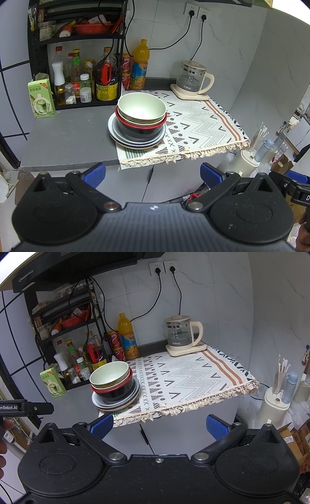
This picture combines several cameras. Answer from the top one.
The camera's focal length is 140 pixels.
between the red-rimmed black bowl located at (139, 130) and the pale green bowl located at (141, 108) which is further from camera The pale green bowl.
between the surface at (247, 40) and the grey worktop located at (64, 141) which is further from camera The surface at (247, 40).
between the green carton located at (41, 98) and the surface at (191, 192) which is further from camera The surface at (191, 192).
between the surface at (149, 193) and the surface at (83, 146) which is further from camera The surface at (149, 193).
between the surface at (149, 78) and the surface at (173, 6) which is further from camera The surface at (149, 78).
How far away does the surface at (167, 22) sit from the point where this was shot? Approx. 0.625 m.
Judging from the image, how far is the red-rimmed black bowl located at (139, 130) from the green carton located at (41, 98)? Approx. 0.433 m.
